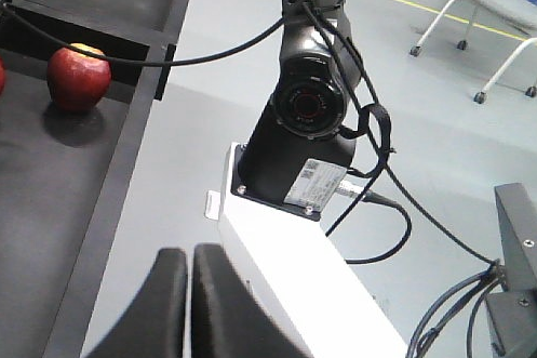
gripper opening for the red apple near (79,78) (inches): 2.8
